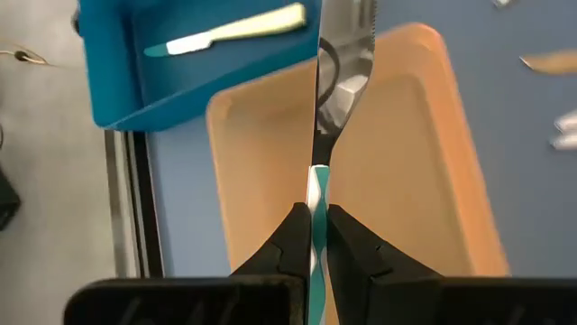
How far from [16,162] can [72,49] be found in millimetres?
821

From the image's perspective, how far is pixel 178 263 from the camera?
332 mm

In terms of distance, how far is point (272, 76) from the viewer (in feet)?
0.74

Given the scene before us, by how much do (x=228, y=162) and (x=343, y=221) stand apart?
181 mm

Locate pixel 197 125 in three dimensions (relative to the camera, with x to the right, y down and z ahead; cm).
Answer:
(-10.5, -4.4, 33.0)

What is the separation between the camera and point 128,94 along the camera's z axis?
1.127 feet

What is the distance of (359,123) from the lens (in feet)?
0.88

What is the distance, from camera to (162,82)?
0.35 meters

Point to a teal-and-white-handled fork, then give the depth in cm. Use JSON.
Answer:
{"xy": [333, 99], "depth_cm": 9.7}

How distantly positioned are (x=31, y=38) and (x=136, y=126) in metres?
2.33

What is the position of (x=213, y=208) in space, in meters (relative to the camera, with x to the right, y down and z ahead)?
(-0.085, 0.047, 0.319)

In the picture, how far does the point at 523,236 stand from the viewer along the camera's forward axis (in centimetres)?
22.0

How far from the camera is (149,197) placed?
34.5 cm

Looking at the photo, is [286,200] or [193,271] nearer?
[286,200]

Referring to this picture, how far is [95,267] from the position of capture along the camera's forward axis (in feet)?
5.11

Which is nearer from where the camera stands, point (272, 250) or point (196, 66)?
point (272, 250)

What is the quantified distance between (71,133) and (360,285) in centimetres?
208.9
